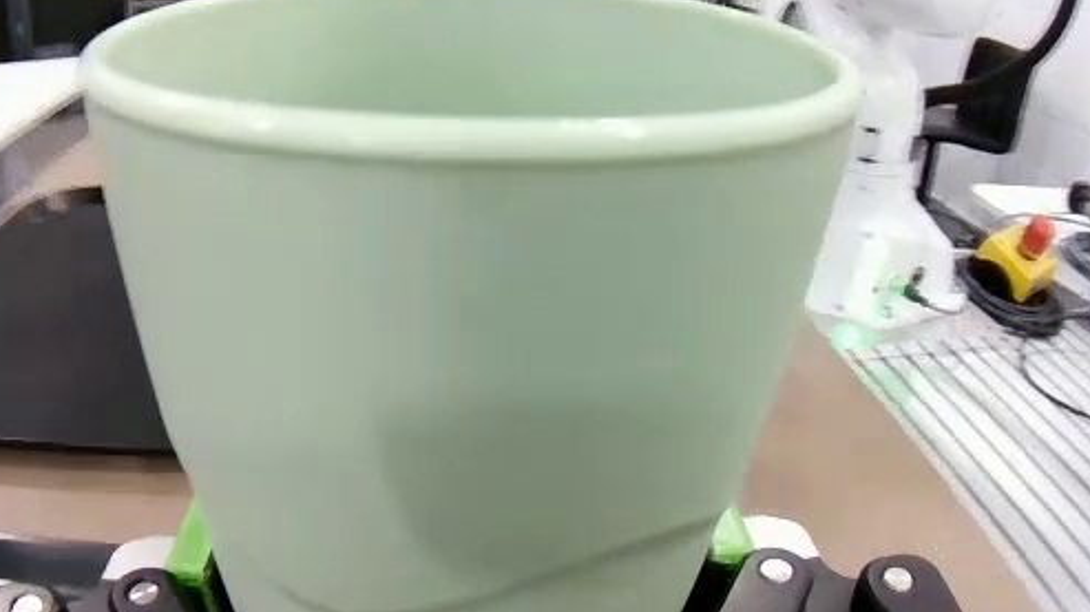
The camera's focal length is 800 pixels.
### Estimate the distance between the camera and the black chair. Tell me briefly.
Maybe 232.9 cm.

